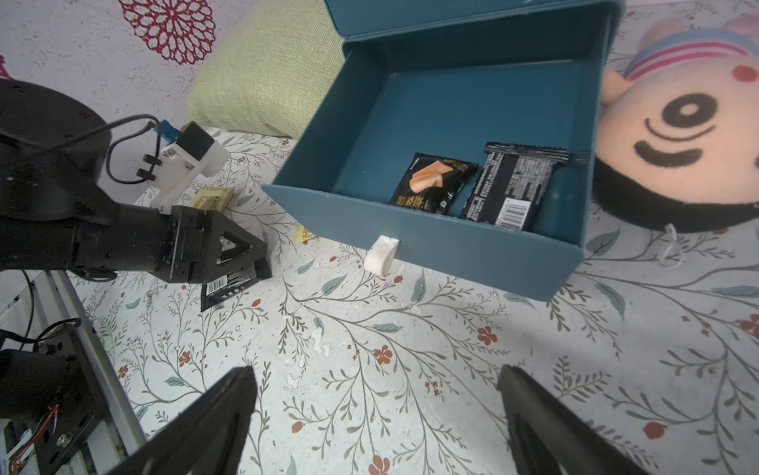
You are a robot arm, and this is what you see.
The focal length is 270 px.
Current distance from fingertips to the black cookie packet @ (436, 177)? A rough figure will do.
About 14 centimeters
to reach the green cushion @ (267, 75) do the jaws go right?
Nope
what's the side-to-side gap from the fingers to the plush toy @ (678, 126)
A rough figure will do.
Right 19 centimeters
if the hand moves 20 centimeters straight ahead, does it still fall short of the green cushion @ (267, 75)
Yep
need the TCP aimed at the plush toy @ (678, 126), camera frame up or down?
Up
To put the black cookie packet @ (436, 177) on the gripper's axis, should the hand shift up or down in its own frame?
Up
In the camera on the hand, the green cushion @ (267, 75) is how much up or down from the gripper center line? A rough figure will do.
Up 10 centimeters
